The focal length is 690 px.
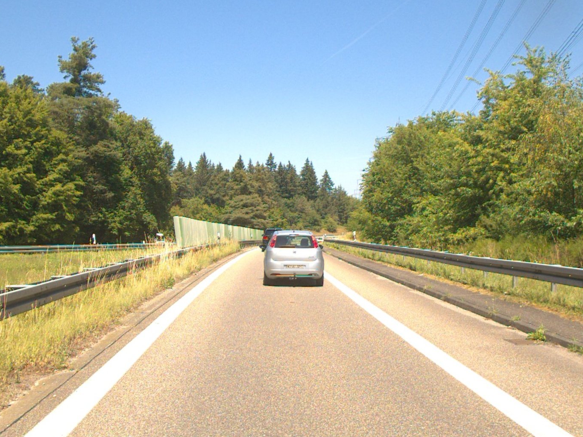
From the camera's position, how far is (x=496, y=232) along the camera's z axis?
32773mm

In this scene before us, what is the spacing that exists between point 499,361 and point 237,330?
154 inches

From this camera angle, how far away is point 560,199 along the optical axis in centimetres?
2880

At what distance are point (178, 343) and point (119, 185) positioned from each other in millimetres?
63766

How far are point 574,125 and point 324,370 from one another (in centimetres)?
2139

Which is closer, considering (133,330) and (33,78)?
(133,330)

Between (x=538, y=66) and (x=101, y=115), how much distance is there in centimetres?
4611

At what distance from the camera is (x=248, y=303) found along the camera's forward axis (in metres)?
14.4

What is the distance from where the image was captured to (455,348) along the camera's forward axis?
918 centimetres

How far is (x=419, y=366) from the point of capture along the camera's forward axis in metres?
7.90

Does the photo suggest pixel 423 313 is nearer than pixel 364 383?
No

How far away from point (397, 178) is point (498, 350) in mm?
44750

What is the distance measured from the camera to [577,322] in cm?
1057

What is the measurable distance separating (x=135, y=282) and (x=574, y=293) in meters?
8.33

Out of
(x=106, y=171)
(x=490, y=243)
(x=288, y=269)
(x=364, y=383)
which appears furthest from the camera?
(x=106, y=171)

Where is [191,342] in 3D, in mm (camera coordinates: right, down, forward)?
(-1354, 1608, 9324)

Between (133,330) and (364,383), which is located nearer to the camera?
(364,383)

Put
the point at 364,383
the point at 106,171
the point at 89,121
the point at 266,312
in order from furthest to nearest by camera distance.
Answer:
the point at 106,171 > the point at 89,121 > the point at 266,312 > the point at 364,383

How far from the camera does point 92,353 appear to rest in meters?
8.26

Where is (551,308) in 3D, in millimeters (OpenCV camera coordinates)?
(4490, 1486, 12071)

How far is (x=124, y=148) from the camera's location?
75.8m

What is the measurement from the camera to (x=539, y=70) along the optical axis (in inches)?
1389

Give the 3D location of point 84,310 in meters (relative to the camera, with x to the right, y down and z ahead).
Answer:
(-3.10, 1.32, 10.25)
